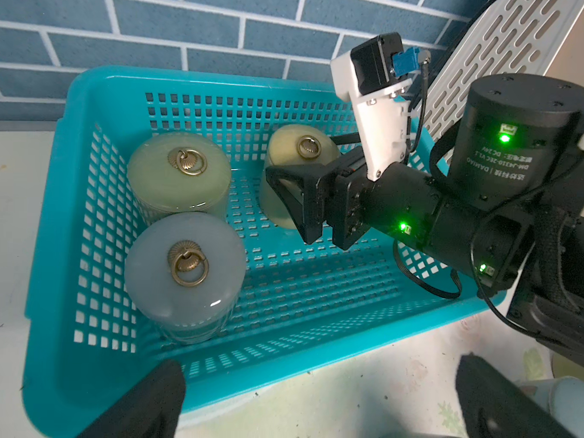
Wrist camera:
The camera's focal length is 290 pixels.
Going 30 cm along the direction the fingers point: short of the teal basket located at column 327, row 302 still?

no

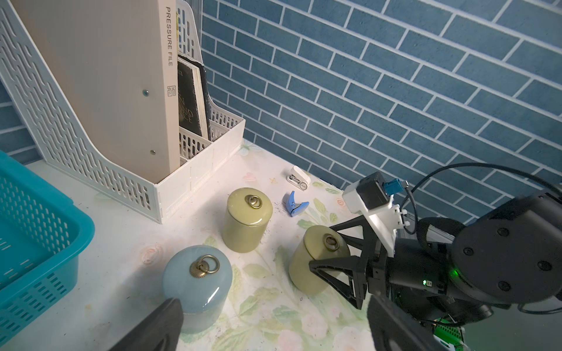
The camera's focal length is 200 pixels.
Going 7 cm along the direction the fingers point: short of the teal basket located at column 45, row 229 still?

yes

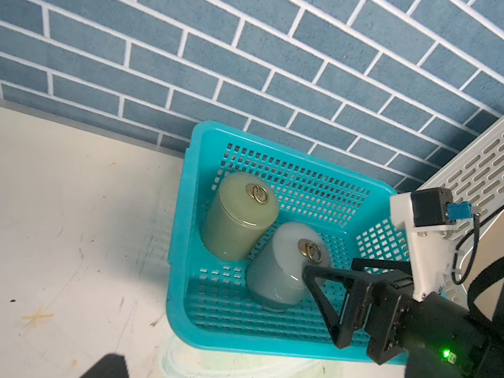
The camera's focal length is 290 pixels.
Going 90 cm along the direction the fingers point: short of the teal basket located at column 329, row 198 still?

no

